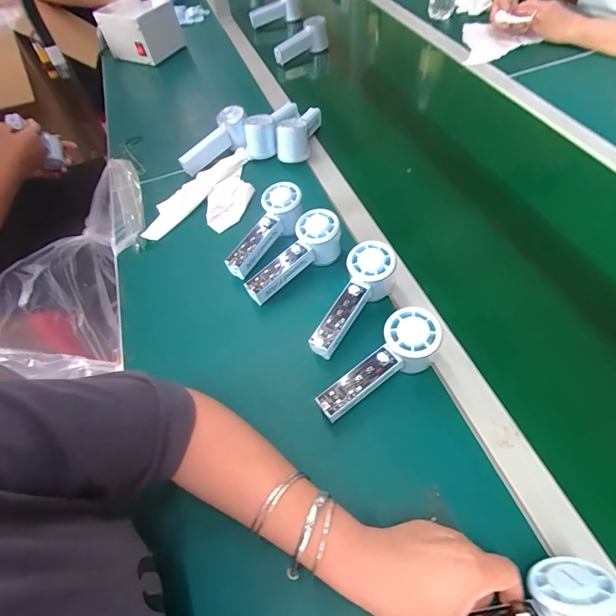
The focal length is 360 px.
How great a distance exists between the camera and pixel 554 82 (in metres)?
0.748

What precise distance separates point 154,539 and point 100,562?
0.128 metres

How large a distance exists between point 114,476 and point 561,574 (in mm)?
338

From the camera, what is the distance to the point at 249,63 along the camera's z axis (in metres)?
0.862

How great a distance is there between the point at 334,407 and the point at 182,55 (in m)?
1.002

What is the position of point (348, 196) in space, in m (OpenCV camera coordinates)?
(0.066, -0.184, 0.597)

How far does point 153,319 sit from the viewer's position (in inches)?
19.61

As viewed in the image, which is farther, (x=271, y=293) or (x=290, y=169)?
(x=290, y=169)

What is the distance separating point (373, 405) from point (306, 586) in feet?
0.582

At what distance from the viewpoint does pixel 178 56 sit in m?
0.931

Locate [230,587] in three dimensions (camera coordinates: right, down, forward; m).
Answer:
(-0.068, 0.246, 0.320)

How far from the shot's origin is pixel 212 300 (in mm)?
509

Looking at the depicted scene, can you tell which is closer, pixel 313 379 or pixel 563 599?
pixel 563 599

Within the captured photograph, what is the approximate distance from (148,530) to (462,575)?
0.270 meters

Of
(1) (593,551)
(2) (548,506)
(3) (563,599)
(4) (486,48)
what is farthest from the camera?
(4) (486,48)

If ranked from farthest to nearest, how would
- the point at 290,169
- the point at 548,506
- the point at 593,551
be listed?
the point at 290,169, the point at 548,506, the point at 593,551

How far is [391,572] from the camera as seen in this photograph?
26.1 cm

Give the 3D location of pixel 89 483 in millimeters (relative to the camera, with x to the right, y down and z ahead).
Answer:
(-150, 120, 248)

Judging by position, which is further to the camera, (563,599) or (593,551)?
(593,551)

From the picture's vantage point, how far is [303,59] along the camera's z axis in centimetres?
91.1

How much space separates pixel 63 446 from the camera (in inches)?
9.22

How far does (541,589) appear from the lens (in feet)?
0.873

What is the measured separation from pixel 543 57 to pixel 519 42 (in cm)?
8.3
